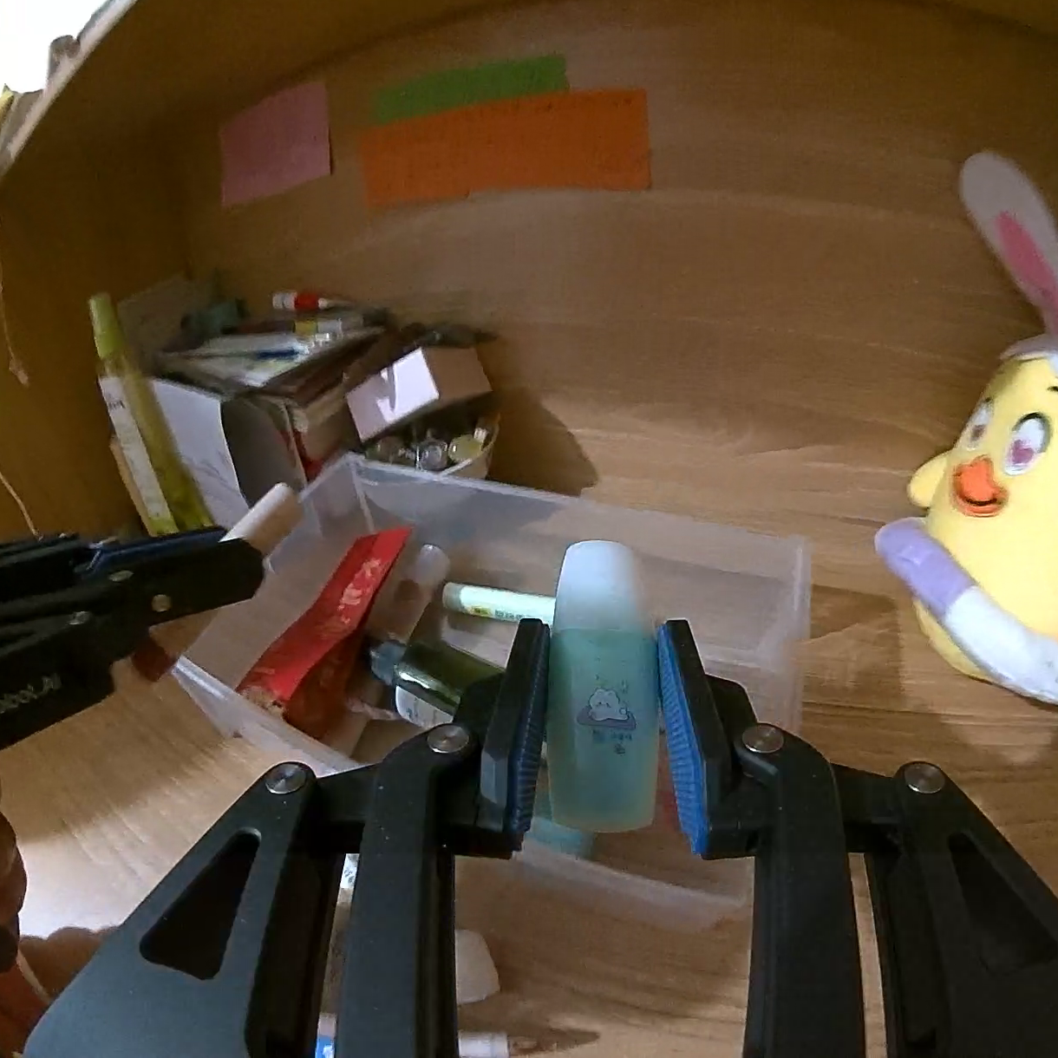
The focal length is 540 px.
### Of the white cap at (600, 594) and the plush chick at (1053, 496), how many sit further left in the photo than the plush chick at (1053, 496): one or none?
one

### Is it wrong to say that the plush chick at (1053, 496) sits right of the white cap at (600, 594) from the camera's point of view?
no

